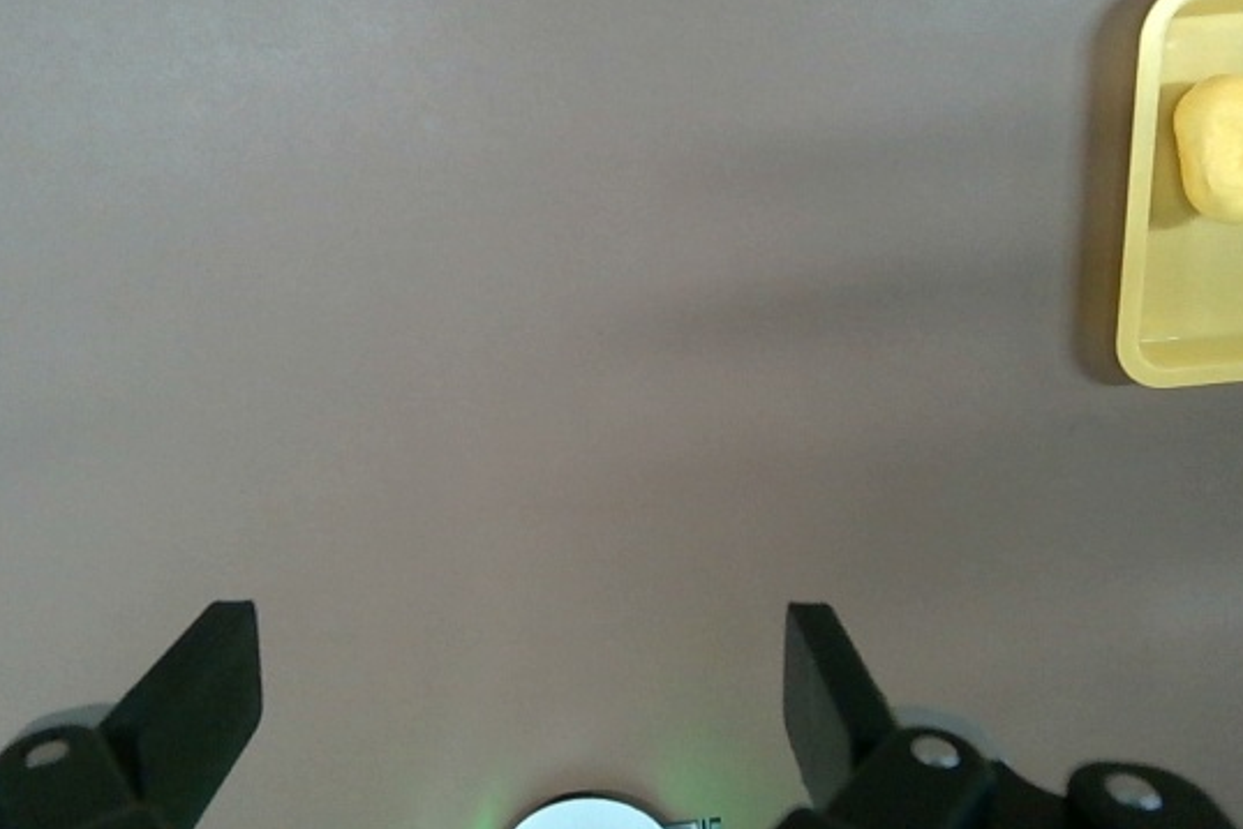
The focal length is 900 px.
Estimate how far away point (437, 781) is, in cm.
67.1
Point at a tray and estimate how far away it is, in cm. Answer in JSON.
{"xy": [1221, 359], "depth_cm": 59.8}
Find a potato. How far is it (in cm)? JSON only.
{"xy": [1232, 148], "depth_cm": 53.9}
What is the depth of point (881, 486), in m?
0.623
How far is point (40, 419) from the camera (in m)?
0.593
